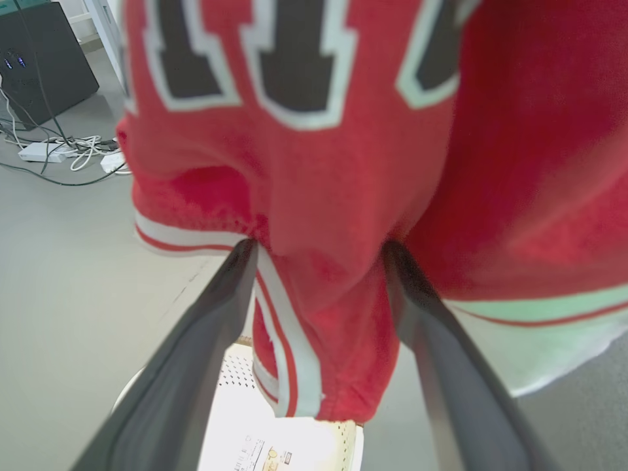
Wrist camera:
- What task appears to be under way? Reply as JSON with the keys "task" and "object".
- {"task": "picking up or moving a garment", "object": "red garment with striped trim"}
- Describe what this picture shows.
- A gripper with two dark fingers is holding up a red piece of fabric with striped trim over a grey floor, with cables and other items in the background.
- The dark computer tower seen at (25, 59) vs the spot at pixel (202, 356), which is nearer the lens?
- the spot at pixel (202, 356)
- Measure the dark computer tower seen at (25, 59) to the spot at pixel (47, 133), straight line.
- 13 inches
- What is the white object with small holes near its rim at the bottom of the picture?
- It looks like a white plastic basket or bin.
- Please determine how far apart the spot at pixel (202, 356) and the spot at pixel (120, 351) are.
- 28 inches
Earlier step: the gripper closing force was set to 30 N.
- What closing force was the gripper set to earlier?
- The gripper closing force was set to 30 N.
